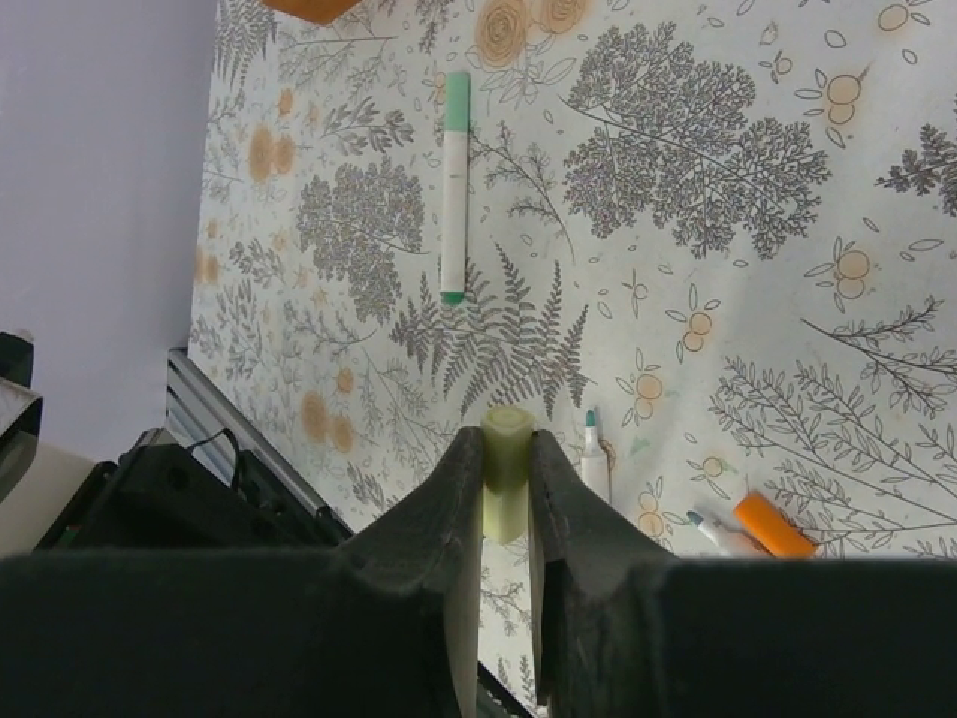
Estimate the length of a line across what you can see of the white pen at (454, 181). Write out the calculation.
Actual size ≈ 12.4 cm
Edges: (452, 304), (457, 72)
Apparent size = sqrt((457 - 452)^2 + (304 - 72)^2) = 232 px
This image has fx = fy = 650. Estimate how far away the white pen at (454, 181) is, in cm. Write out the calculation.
Depth = focal length * actual size / apparent size = 650 * 12.4 / 232 = 34.7 cm
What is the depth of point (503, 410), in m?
0.15
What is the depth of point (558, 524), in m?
0.09
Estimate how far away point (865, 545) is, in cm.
22.5
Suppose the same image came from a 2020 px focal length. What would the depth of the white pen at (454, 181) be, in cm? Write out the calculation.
Depth = focal length * actual size / apparent size = 2020 * 12.4 / 232 = 108.0 cm
